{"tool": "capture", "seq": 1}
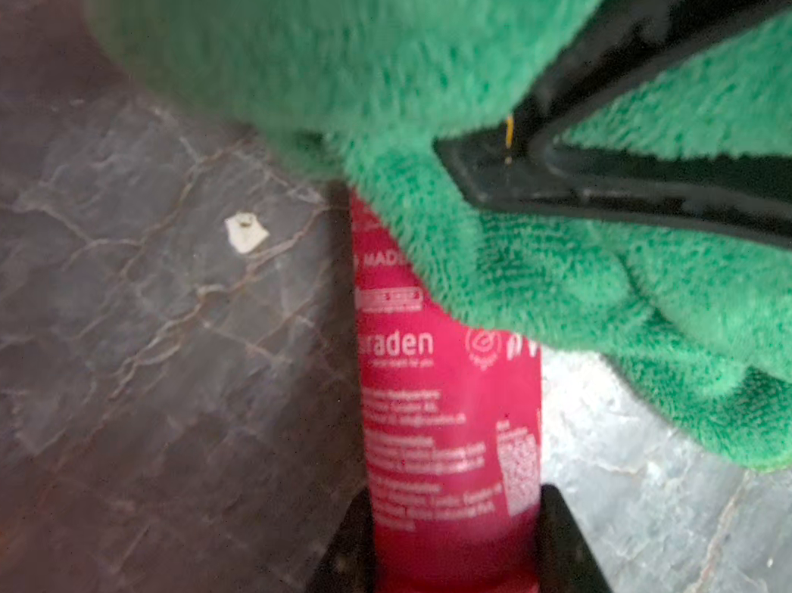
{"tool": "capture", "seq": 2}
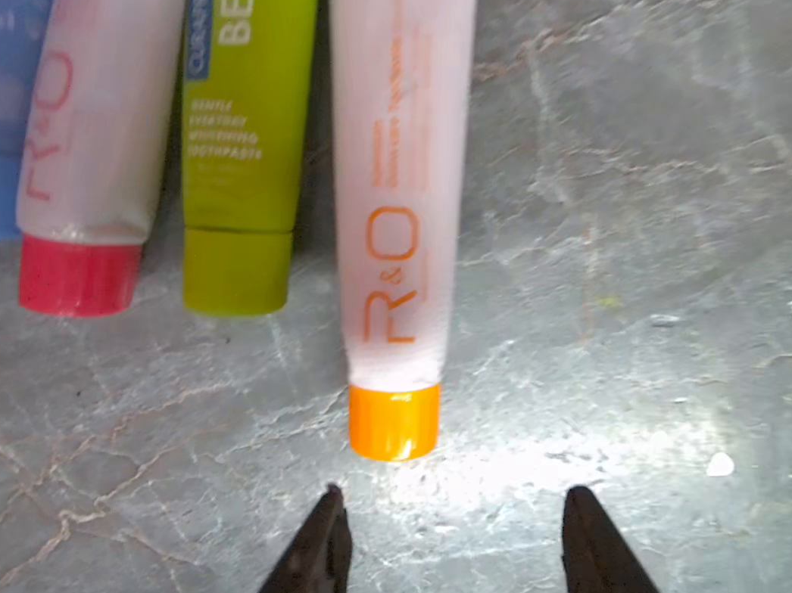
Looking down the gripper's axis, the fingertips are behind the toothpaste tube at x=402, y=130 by 8.1 cm.
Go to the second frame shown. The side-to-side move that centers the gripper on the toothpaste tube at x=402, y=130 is 1.6 cm to the left.
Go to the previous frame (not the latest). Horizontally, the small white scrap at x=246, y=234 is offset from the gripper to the left.
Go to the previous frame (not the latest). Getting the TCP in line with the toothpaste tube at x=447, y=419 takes 0.2 cm to the left and 2.9 cm up.
